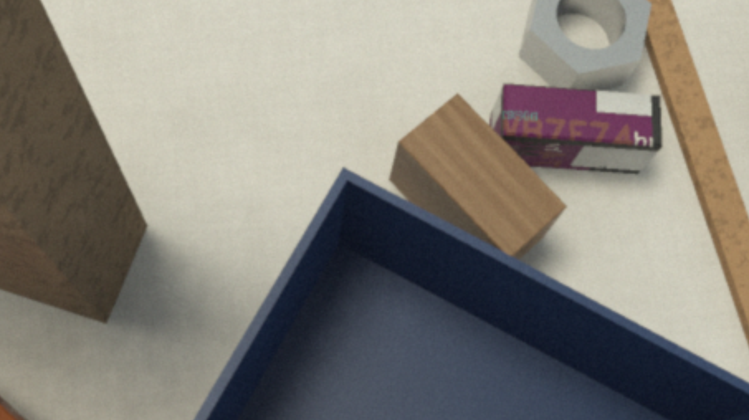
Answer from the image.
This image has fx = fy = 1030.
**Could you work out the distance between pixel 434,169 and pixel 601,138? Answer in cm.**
5.7

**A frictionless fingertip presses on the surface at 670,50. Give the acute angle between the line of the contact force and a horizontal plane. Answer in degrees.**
90

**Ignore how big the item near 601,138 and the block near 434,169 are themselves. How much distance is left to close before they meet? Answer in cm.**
0.5

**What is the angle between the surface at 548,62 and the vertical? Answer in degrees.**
0

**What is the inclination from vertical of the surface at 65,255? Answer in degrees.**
0

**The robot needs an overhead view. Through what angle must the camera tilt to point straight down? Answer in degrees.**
18

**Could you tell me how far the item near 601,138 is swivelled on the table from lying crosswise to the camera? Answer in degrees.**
3

